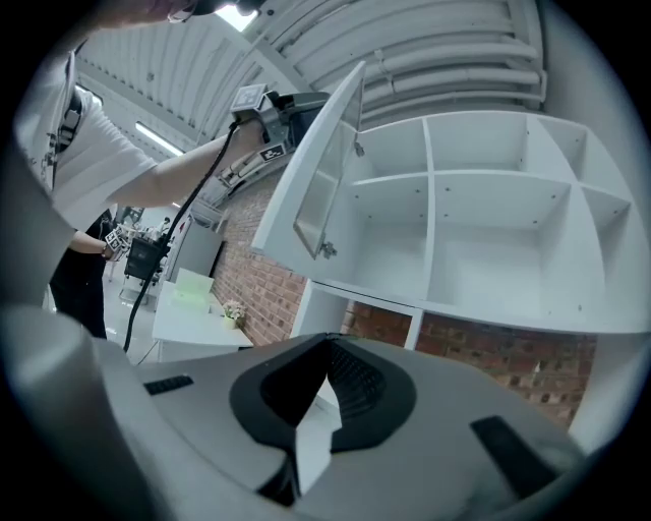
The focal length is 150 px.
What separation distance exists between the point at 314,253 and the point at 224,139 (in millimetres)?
339

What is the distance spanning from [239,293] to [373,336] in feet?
3.991

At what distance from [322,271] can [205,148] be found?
16.46 inches

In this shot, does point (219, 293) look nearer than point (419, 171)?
No

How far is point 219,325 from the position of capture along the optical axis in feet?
3.141

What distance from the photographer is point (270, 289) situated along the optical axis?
3.373 ft

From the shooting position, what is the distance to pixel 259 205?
1.671 metres

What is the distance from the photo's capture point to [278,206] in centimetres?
31.0

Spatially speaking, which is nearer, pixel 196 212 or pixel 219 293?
pixel 219 293

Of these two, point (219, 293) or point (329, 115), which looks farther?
point (219, 293)

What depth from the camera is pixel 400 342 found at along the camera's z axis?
49.0 cm

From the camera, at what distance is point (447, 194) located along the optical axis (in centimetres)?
34.5

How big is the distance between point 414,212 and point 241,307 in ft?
4.119

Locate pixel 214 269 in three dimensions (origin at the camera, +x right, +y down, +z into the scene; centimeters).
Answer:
(-167.3, 15.8, 198.5)

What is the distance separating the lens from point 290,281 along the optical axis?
93.4 cm

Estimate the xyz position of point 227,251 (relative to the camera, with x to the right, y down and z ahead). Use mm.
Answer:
(-1309, -89, 1820)

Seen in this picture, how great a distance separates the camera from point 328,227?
0.449 m
